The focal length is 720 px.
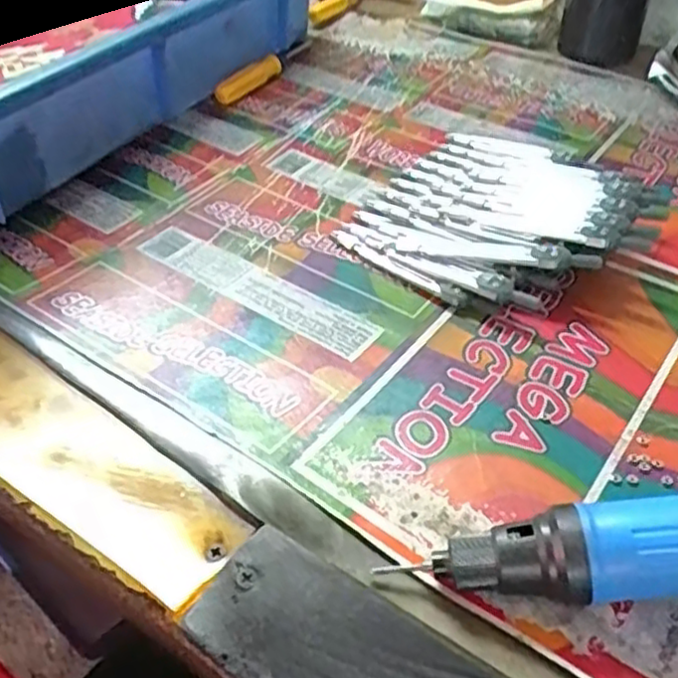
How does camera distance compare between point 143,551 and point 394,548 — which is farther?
point 143,551

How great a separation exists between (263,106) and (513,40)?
23.6 centimetres

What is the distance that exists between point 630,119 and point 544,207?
18.2 centimetres

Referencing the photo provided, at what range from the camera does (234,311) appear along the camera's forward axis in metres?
0.37

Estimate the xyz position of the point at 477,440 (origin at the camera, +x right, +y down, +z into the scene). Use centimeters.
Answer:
(6.0, 4.4, 31.3)

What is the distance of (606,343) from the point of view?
0.35 meters

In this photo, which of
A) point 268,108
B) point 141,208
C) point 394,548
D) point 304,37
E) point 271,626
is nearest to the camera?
point 271,626

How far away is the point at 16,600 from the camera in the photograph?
2.998 ft

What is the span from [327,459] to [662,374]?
0.17m

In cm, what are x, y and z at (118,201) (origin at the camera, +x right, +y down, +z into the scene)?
(-13.7, -8.6, 44.8)

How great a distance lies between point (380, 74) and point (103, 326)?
0.33m

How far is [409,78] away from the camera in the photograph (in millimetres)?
568

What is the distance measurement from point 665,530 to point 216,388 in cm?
19.3

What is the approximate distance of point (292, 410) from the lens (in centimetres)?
32.3

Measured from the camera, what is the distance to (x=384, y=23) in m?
0.64

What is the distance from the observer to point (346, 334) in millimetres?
362

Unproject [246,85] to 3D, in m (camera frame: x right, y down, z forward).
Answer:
(-0.070, -0.189, 0.538)

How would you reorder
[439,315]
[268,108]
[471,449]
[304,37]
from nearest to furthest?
[471,449], [439,315], [268,108], [304,37]

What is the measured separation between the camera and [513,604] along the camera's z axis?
25.8 centimetres

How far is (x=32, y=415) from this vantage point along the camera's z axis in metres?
0.31

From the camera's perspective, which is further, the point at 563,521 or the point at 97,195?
the point at 97,195

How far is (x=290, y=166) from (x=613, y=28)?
30.0 centimetres

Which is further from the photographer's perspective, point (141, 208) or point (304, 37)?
point (304, 37)
